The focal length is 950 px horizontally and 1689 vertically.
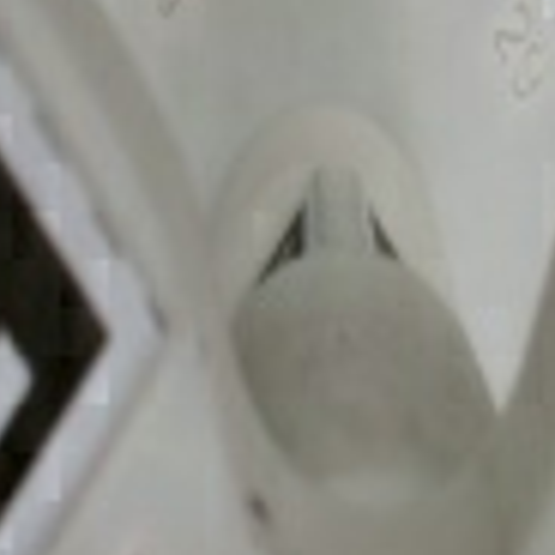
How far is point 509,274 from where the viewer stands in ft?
0.58

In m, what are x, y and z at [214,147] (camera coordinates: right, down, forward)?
(-0.011, -0.013, 0.173)

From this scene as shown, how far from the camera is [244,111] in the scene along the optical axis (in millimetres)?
172

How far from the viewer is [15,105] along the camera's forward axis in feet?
0.20

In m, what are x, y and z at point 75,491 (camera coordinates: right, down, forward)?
(-0.014, 0.008, 0.066)

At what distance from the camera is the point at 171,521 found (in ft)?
0.22

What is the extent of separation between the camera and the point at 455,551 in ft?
0.23

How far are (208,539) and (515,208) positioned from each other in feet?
0.39

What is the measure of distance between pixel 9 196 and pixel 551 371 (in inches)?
1.50

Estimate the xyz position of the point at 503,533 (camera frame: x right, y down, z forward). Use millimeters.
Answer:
(16, 10, 68)

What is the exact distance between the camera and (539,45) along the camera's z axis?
0.17m

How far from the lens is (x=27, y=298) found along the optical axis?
6.4 centimetres

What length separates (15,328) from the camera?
6.4 centimetres

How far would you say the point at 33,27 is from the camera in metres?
0.06
